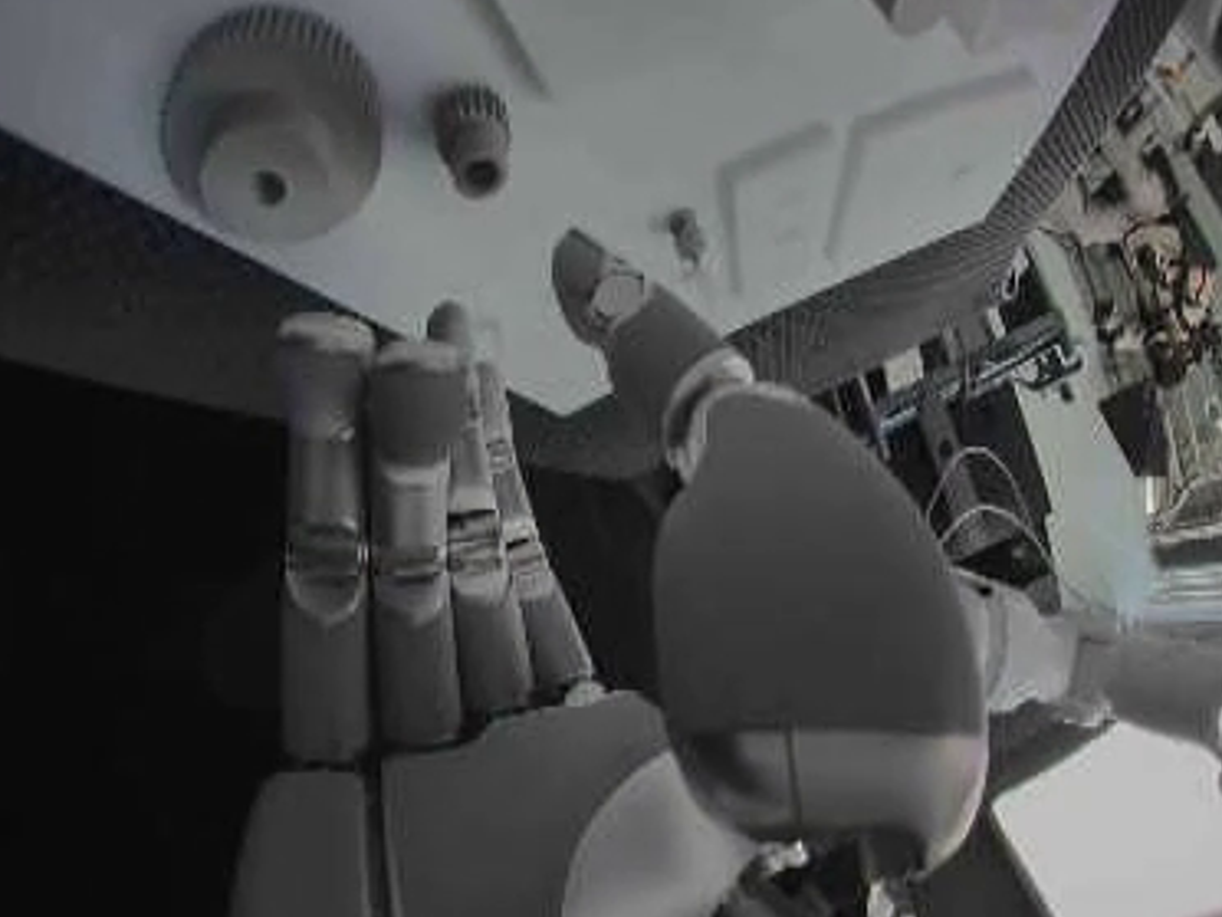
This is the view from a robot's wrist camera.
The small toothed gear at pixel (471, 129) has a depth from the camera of 103 mm.
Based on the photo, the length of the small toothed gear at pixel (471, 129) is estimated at 27 mm.
